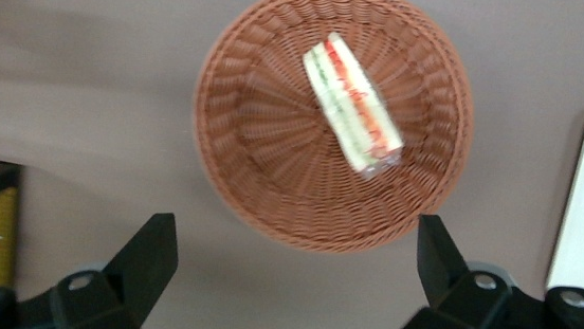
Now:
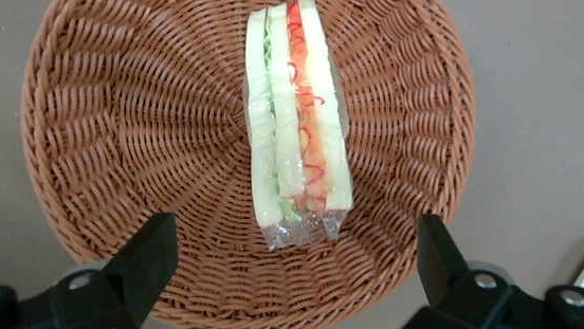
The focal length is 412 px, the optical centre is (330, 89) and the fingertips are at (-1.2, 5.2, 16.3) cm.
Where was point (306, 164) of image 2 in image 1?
[370, 131]
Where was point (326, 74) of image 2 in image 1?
[362, 77]
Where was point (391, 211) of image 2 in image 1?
[435, 141]
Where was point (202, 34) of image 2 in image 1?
[279, 78]
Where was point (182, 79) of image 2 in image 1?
[276, 109]
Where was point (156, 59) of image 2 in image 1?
[257, 103]
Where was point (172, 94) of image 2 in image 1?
[274, 120]
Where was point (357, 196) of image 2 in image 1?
[409, 139]
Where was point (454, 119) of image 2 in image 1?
[450, 72]
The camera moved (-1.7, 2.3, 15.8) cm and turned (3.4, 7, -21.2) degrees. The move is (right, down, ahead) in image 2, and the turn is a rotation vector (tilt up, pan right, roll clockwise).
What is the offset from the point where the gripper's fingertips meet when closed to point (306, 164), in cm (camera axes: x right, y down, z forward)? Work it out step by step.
Same point in image 1: (370, 131)
Lens distortion: small
Without the rotation = (370, 131) rotated by (-3.4, -7, 21.2) degrees = (298, 158)
Shift in x = 298 − 306 = -8 px, too small to triangulate
Estimated depth ≈ 20.1 cm
Right of the camera = (x − centre x) × depth / focal length = (306 − 330) × 20.1 / 412 = -1.2 cm
Down from the camera = (y − centre y) × depth / focal length = (164 − 89) × 20.1 / 412 = 3.7 cm
Offset = (right, down, depth) − fingertips = (-1.2, 3.7, 20.1) − (-1.2, 5.2, 16.3) = (0.0, -1.5, 3.8) cm
Between the fingers? no
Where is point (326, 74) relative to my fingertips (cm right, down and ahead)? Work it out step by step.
Same point in image 1: (362, 77)
Lens distortion: small
Without the rotation = (362, 77) rotated by (-3.4, -7, 21.2) degrees = (310, 104)
Shift in y = 104 − 74 = 30 px
Pixels from centre = 104 − 89 = 15 px
Depth = (focal length × move down − pixels from centre × move ahead) / shift = (412 × 2.3 − 15 × 15.8) / 30 = (947.6 − 237) / 30 = 710.6 / 30 = 23.7 cm
Right of the camera = (x − centre x) × depth / focal length = (326 − 330) × 23.7 / 412 = -0.2 cm
Down from the camera = (y − centre y) × depth / focal length = (74 − 89) × 23.7 / 412 = -0.9 cm
Offset = (right, down, depth) − fingertips = (-0.2, -0.9, 23.7) − (-1.2, 5.2, 16.3) = (1.0, -6.1, 7.4) cm
Between the fingers? no
